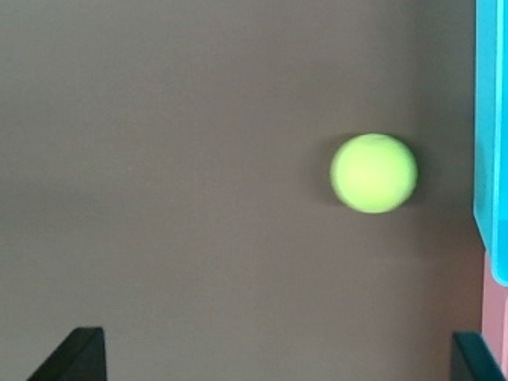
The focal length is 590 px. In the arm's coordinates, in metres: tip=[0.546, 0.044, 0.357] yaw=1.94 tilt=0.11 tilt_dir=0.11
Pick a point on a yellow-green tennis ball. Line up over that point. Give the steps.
Yellow-green tennis ball: at (373, 167)
Going straight down, the gripper lands at: (317, 109)
Offset right in the image: about 0.046 m
Offset up in the image: about -0.041 m
Image right, in the arm's axes = (cos(yaw), sin(yaw)) = (cos(1.94), sin(1.94)) = (-0.361, 0.933)
Image up, in the arm's axes = (-sin(yaw), cos(yaw)) = (-0.933, -0.361)
Move = offset right * image right + offset up * image up = 0.046 * (-0.361, 0.933) + (-0.041) * (-0.933, -0.361) = (0.022, 0.058) m
New position = tip + move = (0.546, 0.044) + (0.022, 0.058) = (0.568, 0.102) m
Length of the move = sqrt(0.022^2 + 0.058^2) = 0.062 m
Lined up to begin with (within 0.02 m)? 0.062 >= 0.02, so no
